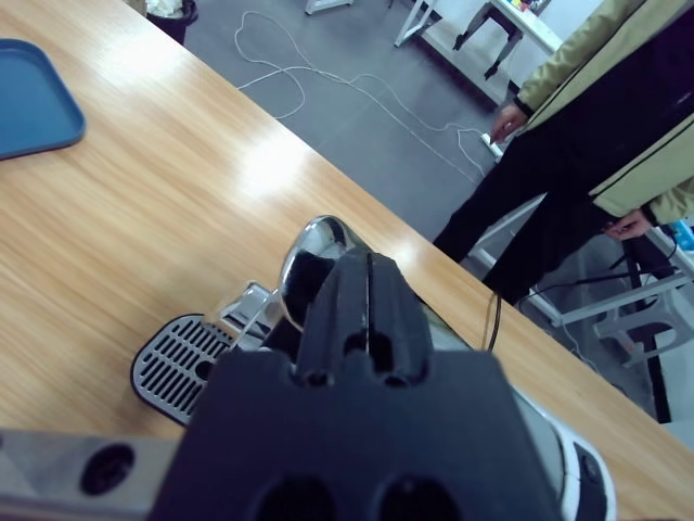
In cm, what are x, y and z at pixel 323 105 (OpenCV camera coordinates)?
(-19.5, -102.3, 193.0)

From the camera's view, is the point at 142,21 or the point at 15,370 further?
the point at 142,21

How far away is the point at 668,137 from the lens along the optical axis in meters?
0.77

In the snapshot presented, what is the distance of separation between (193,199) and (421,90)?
9.238ft

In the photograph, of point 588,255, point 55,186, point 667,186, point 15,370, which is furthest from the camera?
point 588,255

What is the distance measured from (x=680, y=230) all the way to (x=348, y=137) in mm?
1673

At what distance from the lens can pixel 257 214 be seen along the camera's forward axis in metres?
0.40

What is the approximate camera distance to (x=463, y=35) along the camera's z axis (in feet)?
10.24

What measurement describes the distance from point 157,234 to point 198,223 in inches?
1.69

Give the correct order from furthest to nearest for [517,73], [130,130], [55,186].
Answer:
[517,73] → [130,130] → [55,186]

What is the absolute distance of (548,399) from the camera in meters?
0.49

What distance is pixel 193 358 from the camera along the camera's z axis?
10.75 inches

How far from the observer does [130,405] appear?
256 mm

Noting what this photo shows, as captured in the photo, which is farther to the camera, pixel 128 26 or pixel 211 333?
pixel 128 26

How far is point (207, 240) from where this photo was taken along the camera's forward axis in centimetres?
34.9

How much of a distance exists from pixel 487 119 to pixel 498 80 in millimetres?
606

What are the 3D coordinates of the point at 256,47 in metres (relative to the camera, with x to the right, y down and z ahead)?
(-0.582, -1.339, 1.871)

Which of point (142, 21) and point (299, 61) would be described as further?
point (299, 61)

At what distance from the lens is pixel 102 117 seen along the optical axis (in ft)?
1.16

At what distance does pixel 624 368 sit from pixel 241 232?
104.88 inches

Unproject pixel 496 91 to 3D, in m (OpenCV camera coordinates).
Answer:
(1.389, -1.834, 3.185)

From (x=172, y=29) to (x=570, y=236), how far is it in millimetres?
1618

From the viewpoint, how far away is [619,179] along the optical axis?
2.897 ft
